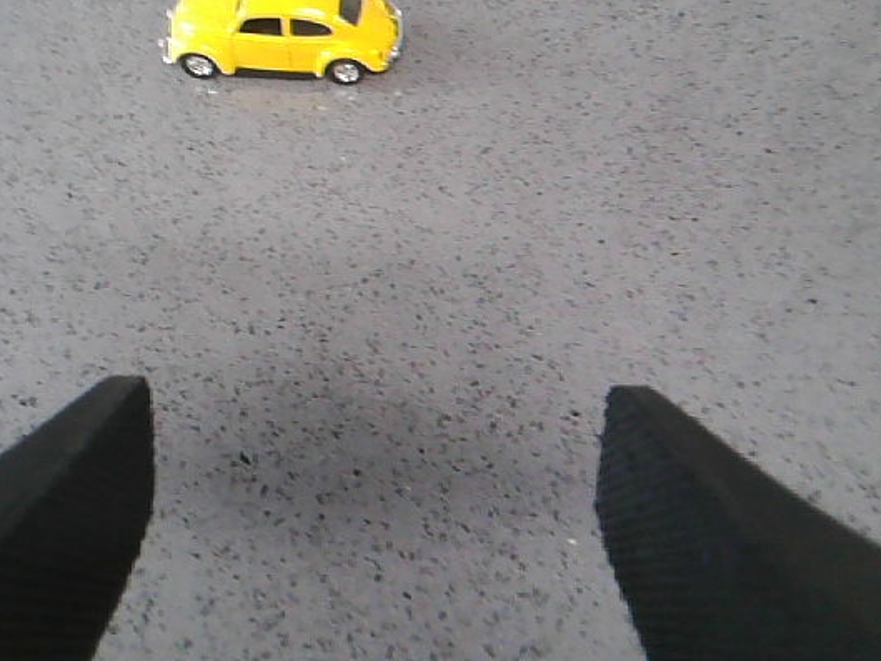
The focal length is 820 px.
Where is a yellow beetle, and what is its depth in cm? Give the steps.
Pixel: (290, 15)
Edge pixels: (168, 16), (401, 26)
Apparent size = √((401 − 168)² + (26 − 16)²) = 233 px
Real size ≈ 10.8 cm
Depth = focal length × real size / apparent size = 820 × 10.8 / 233 = 38.0 cm
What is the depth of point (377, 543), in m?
0.269
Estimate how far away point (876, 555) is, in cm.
7.6
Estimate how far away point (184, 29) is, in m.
0.374
